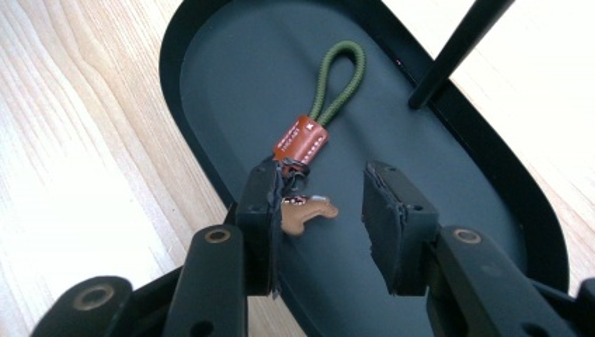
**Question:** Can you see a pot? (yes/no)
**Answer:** no

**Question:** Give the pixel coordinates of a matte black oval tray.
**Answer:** x=449, y=176

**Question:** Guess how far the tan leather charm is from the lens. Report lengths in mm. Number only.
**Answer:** 191

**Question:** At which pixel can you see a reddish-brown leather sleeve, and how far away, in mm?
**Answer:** x=301, y=139, 200 mm

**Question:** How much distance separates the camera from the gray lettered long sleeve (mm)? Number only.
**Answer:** not visible

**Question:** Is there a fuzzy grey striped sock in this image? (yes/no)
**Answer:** no

